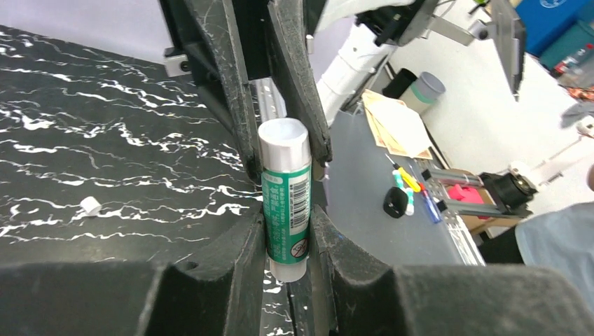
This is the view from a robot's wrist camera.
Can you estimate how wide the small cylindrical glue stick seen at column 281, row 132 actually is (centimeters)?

roughly 1.8 cm

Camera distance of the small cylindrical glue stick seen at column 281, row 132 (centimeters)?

roughly 10.6 cm

